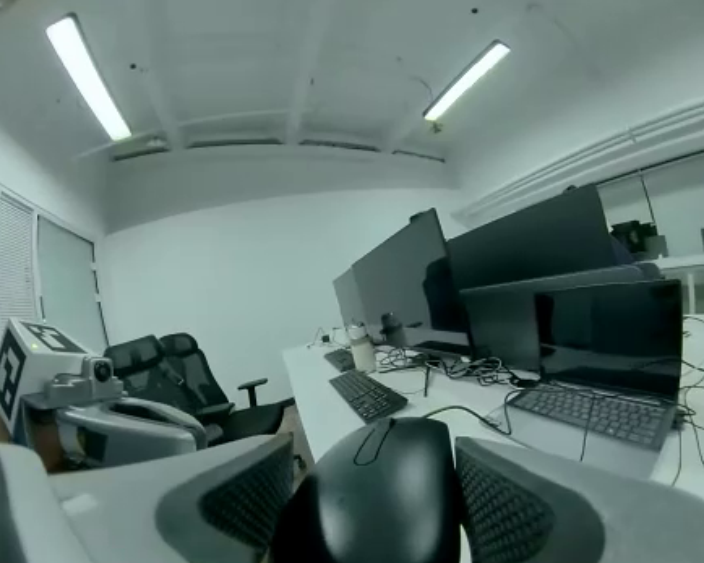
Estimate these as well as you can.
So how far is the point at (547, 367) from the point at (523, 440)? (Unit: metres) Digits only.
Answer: 0.243
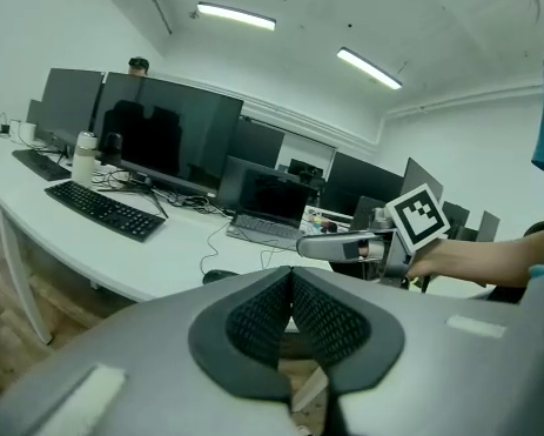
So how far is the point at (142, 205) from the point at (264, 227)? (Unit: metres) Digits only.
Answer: 0.484
